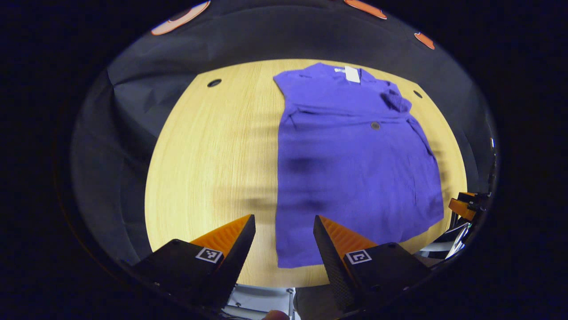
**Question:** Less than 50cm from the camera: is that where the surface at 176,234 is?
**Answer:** Yes.

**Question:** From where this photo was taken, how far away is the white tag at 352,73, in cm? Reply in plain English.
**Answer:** The z-distance from the camera to the white tag at 352,73 is 37.0cm.

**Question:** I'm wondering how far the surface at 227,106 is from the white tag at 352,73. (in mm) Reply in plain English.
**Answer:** Taking depth into account, the white tag at 352,73 and the surface at 227,106 are 447mm apart.

